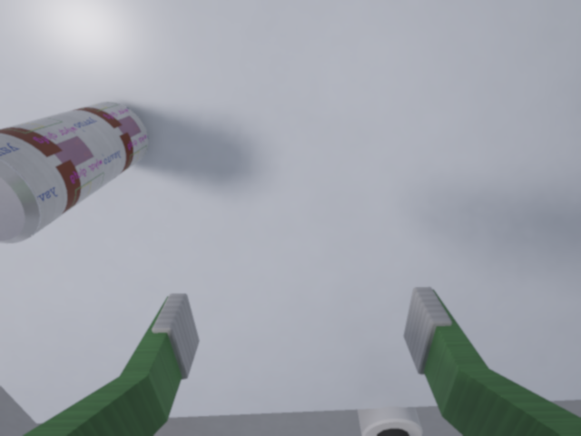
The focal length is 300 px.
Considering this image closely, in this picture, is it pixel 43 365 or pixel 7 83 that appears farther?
pixel 43 365

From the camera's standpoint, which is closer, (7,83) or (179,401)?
(7,83)

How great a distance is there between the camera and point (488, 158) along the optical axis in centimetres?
26.4

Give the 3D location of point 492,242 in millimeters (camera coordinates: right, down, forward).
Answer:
(205, 24, 306)

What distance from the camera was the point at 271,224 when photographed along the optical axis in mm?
301

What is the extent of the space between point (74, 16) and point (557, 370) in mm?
645

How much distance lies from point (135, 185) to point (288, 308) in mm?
211

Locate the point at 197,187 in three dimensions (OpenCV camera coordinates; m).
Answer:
(-0.087, -0.029, 0.283)

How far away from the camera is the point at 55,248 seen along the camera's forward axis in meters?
0.321

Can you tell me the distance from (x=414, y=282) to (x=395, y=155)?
149 millimetres

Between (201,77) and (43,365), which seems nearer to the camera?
(201,77)

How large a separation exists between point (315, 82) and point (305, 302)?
234 mm

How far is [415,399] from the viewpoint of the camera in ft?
1.441

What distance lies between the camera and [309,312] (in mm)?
359

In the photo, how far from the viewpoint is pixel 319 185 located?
280 millimetres

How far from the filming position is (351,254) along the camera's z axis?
31.7 cm

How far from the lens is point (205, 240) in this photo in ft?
1.023
